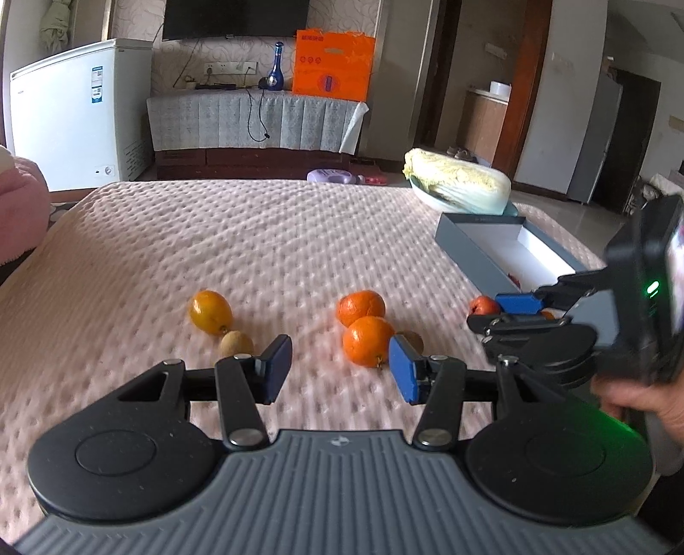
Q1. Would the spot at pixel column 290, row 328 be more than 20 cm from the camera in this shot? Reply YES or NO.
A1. YES

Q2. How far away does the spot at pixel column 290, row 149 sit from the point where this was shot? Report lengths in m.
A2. 1.666 m

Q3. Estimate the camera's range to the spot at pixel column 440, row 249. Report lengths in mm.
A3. 402 mm

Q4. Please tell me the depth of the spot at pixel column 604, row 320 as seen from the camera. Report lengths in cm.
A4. 14.2 cm

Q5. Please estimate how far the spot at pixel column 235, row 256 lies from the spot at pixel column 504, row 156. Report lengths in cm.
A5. 278.2 cm

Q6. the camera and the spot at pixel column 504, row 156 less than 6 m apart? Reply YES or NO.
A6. YES

